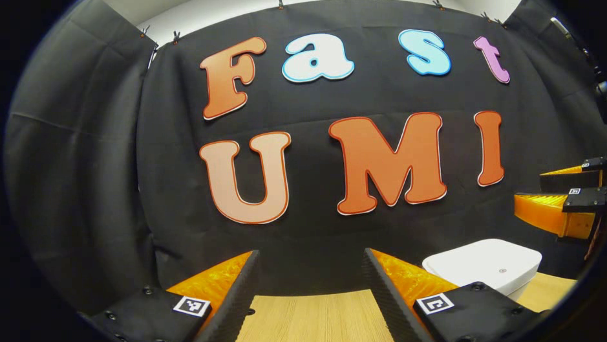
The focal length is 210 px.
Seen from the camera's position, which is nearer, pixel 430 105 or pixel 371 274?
pixel 371 274

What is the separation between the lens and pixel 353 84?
22.36 inches

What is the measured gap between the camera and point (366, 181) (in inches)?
21.50

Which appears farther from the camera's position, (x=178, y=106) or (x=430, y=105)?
(x=178, y=106)

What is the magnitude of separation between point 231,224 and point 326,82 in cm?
58.9

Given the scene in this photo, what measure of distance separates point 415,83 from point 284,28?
0.572 metres

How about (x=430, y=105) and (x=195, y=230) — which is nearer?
(x=430, y=105)

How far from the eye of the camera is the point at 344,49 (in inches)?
23.26

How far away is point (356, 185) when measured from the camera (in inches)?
21.65

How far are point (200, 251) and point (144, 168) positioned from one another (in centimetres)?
42.6

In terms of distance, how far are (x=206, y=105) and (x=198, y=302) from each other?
2.469ft

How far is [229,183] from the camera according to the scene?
0.624 m

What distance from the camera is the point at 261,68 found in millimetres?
636

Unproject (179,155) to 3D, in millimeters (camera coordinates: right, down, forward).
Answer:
(-452, -61, 655)

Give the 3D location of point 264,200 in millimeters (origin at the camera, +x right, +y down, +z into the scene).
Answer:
(-115, 100, 601)

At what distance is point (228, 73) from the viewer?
0.660m

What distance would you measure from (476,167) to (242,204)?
77.4 cm

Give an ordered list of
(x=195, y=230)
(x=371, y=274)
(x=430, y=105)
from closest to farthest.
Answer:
(x=371, y=274) < (x=430, y=105) < (x=195, y=230)

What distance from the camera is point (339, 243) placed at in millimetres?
566

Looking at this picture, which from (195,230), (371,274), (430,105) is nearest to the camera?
(371,274)

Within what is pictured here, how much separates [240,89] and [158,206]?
585mm

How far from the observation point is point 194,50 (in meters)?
0.711

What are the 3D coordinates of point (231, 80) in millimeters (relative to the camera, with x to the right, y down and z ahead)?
(-263, -368, 654)
